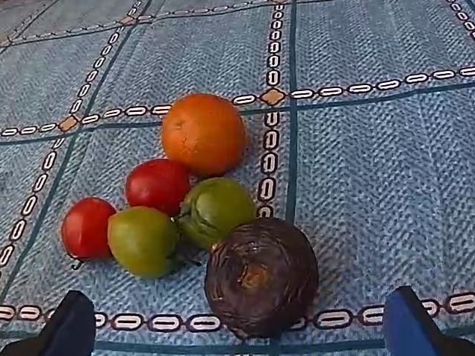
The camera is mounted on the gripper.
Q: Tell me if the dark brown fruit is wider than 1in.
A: Yep.
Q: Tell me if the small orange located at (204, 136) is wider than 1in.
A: Yep.
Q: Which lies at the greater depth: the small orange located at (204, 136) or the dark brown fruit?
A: small orange
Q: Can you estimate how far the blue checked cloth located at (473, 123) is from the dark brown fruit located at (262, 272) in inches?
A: 5.1
